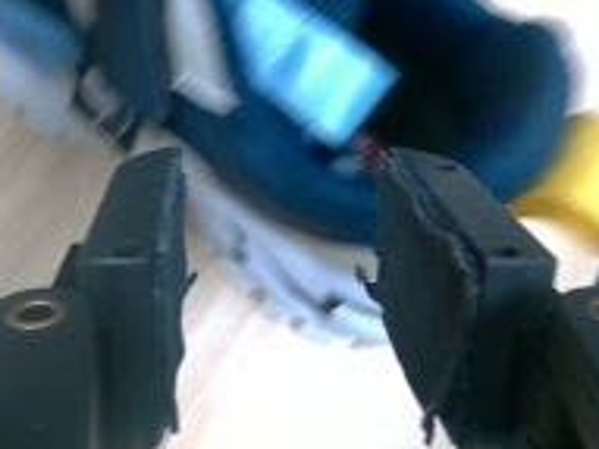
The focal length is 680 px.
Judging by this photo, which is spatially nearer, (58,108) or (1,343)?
(1,343)

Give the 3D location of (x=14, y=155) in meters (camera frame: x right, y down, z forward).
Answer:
(-0.087, -0.021, 0.200)

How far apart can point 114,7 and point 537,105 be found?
0.261 feet

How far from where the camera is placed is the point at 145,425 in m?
0.08

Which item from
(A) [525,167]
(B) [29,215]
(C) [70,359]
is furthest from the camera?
(B) [29,215]

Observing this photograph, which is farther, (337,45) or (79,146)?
(79,146)

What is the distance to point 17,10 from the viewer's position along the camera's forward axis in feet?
0.47

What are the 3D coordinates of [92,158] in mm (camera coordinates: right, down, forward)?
(-65, -20, 206)

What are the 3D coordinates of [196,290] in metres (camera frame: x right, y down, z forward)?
(-0.032, 0.020, 0.207)

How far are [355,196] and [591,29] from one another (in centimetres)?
16.6

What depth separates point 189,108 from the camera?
13.6cm

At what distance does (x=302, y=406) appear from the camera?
0.21 meters

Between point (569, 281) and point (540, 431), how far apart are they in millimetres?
171

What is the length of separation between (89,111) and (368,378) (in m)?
0.12

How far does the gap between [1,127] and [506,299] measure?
0.17 meters

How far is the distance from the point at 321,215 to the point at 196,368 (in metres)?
0.09

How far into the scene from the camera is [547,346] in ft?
0.26

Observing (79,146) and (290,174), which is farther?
(79,146)

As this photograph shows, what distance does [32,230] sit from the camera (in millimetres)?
198

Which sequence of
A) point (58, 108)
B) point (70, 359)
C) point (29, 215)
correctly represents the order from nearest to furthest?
point (70, 359), point (58, 108), point (29, 215)

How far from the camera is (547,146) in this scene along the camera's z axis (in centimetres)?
12.4

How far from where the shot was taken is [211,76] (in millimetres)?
129

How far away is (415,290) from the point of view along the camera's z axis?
0.10 metres
